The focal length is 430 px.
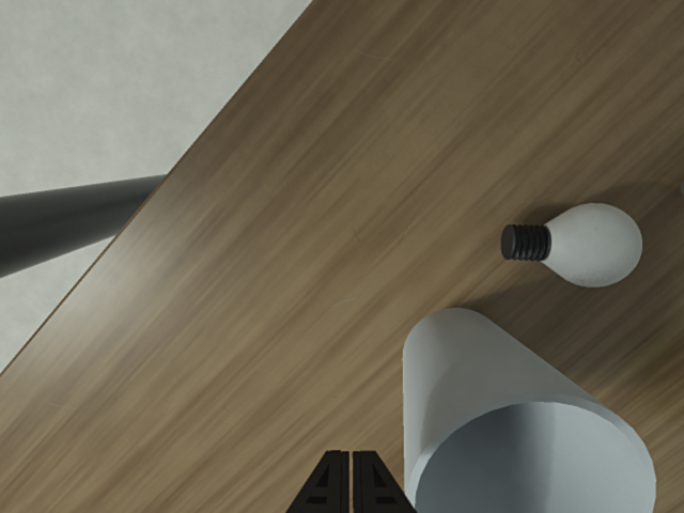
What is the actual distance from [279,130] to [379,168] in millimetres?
52

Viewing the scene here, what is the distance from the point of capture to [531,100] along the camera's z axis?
204mm

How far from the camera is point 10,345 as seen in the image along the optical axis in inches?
47.49

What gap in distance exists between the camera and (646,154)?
209mm

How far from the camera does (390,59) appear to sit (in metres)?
0.20

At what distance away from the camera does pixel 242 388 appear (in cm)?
24.2

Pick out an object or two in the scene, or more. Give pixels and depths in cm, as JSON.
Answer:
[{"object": "bulb", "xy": [579, 244], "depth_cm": 18.6}, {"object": "cup", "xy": [510, 439], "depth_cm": 20.1}]

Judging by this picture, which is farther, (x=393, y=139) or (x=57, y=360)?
(x=57, y=360)

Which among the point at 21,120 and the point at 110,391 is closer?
the point at 110,391

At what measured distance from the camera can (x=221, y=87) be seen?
1.04 m

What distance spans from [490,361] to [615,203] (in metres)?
0.12

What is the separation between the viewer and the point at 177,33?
1.01 metres

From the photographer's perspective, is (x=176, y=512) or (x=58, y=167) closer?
(x=176, y=512)

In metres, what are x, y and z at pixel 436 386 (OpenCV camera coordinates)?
(0.034, 0.047, 0.156)

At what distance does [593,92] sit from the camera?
0.20m

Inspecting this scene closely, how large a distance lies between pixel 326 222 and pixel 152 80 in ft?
3.33

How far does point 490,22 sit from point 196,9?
100.9 cm

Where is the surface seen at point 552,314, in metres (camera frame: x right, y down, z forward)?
(0.111, 0.031, 0.229)
